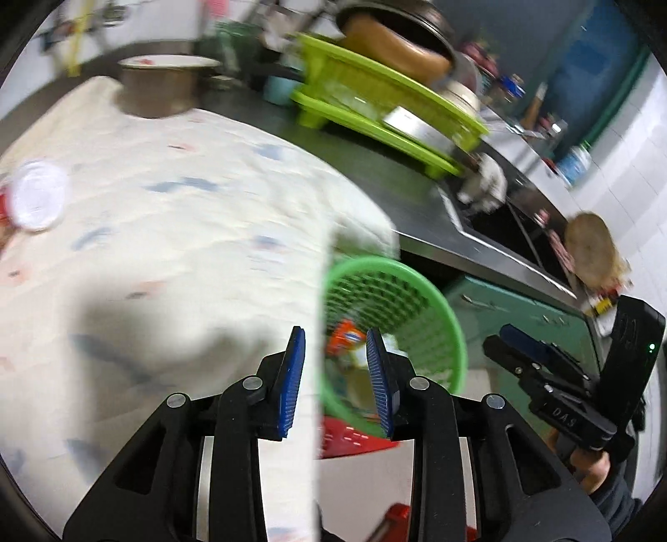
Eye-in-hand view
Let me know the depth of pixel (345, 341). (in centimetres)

Roughly 47.9 centimetres.

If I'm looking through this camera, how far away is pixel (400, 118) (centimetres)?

That's 39.3 centimetres.

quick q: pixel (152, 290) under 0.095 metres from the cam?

No.

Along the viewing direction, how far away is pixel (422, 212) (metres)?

Maybe 0.431 metres.

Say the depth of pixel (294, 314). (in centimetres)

It's 21.9 centimetres away.

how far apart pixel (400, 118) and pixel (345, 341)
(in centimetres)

The distance is about 42.8 centimetres.

